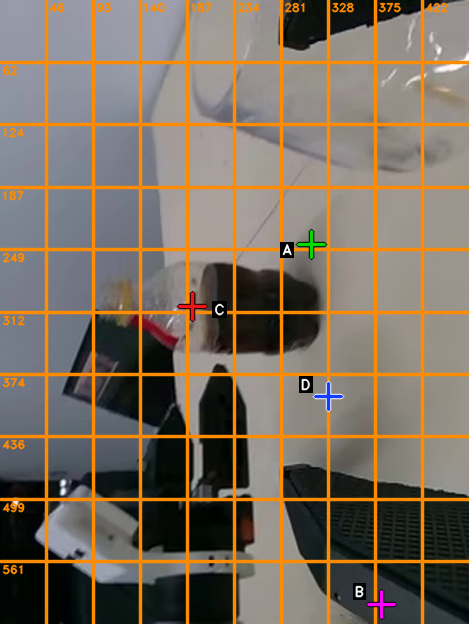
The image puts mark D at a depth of 427 mm.
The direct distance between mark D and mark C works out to 112 mm.
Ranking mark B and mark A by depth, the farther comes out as mark A.
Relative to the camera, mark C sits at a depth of 411 mm.
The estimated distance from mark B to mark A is 414 mm.
